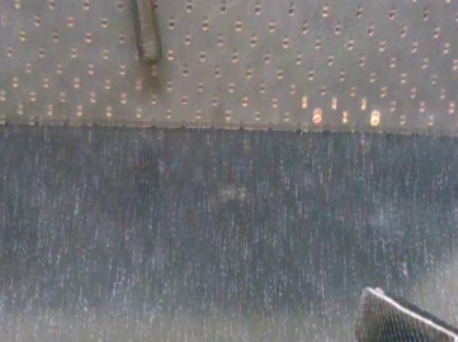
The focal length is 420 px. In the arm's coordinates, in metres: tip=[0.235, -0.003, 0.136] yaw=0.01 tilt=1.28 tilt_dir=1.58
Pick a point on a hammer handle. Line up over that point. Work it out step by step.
Hammer handle: pixel (141, 1)
Spot straight below the gripper: below the image
Error right in the image ≈ -0.026 m
Error up in the image ≈ 0.264 m
Image right, in the arm's axes = (cos(yaw), sin(yaw)) = (cos(0.01), sin(0.01)) = (1.000, 0.010)
Image up, in the arm's axes = (-sin(yaw), cos(yaw)) = (-0.010, 1.000)
Move = error right * image right + error up * image up = -0.026 * (1.000, 0.010) + 0.264 * (-0.010, 1.000) = (-0.029, 0.264) m
New position = tip + move = (0.235, -0.003) + (-0.029, 0.264) = (0.206, 0.261) m
Length of the move = sqrt((-0.029)^2 + 0.264^2) = 0.266 m
Lined up already (within 0.02 m)? 0.266 >= 0.02, so no
